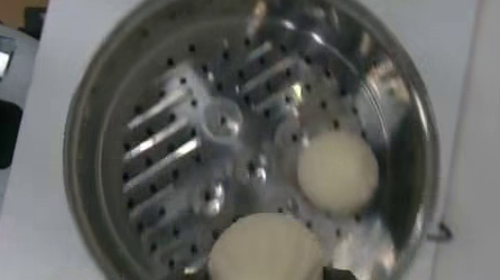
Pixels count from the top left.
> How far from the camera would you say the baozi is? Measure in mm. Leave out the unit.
314
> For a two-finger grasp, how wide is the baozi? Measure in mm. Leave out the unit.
70
